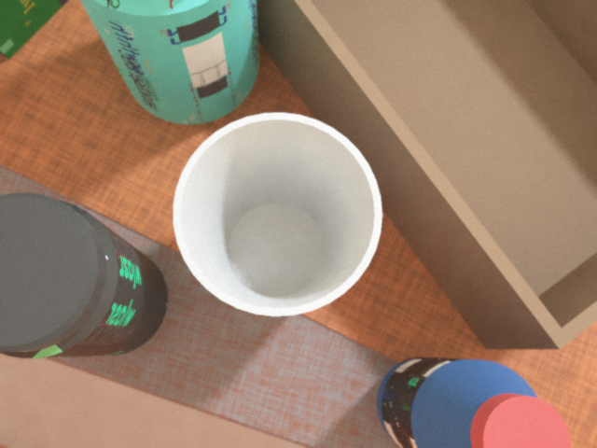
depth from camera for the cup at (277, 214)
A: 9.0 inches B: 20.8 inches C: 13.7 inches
C

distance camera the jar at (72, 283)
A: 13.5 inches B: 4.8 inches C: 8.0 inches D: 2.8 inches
C

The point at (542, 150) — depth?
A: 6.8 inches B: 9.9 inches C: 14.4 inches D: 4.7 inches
C

